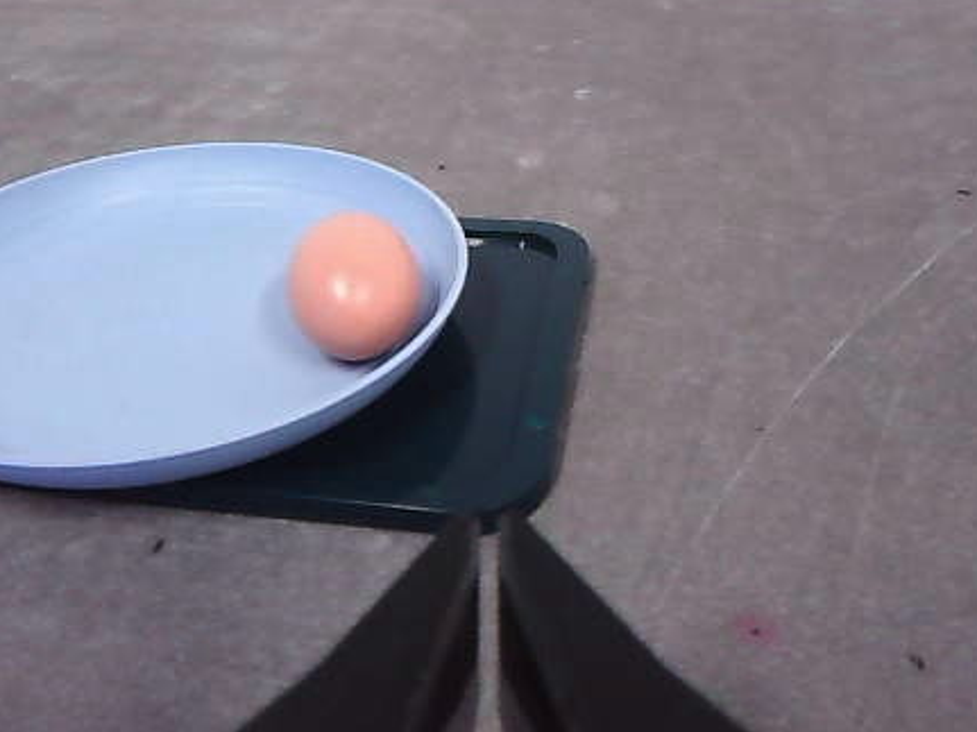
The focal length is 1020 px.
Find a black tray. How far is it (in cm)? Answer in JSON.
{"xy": [461, 440], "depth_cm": 31.2}
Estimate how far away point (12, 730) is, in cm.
23.8
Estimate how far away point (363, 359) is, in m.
0.326
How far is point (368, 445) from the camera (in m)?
0.311
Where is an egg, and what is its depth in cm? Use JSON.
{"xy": [357, 282], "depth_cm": 31.7}
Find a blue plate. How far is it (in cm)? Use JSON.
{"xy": [85, 332], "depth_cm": 35.9}
